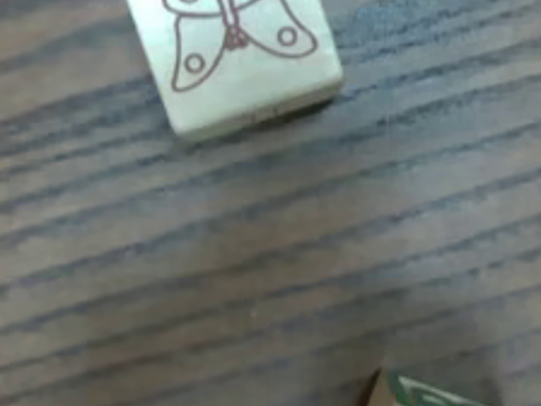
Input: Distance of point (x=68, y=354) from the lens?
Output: I'd estimate 16.6 centimetres.
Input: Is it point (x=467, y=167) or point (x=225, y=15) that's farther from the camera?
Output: The more distant is point (x=467, y=167).
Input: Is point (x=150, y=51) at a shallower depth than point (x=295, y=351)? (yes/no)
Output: yes
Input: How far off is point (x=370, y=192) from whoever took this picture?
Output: The camera is 16.2 centimetres from point (x=370, y=192).
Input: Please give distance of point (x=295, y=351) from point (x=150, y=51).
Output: Just about 6.8 centimetres.
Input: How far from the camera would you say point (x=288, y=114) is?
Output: Roughly 16.2 centimetres.
